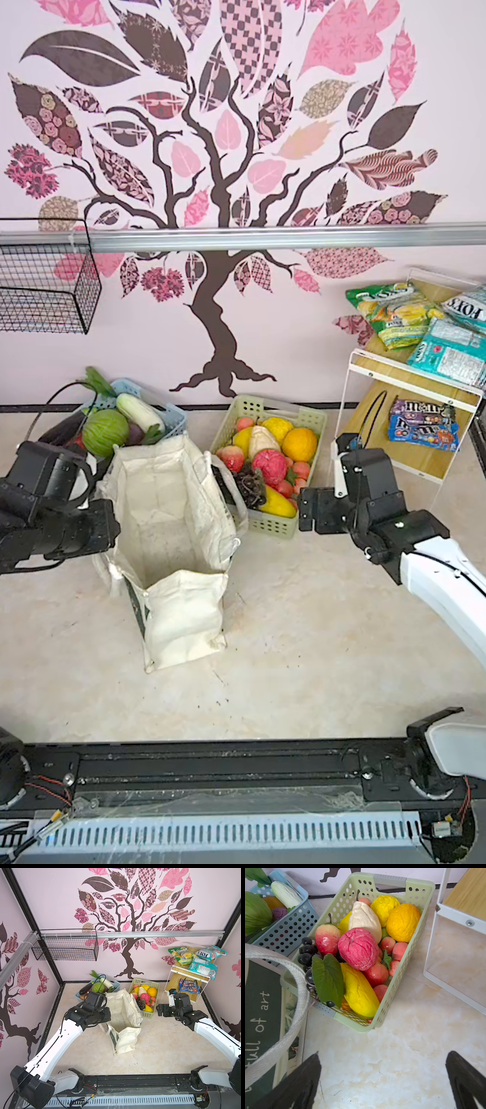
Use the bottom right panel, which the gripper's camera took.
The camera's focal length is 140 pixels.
Of the pale-green basket at (393, 988) and the blue basket at (289, 928), the camera is farther from the blue basket.
Looking at the point at (464, 1040) and the point at (471, 898), the one further back is the point at (464, 1040).
distance from the blue basket at (289, 928) to the pale-green basket at (393, 988) is roughly 32.2 cm
In this photo, of the point at (320, 921) and the point at (279, 1076), the more distant one is the point at (320, 921).
The depth of the point at (433, 1052) is 23.0 cm.
The point at (327, 1014) appears at a camera distance of 22.9 cm.
From the lens, the point at (417, 960) is about 29.0 cm away.
The point at (464, 1040) lies at a distance from the point at (279, 1076) of about 30.9 cm.
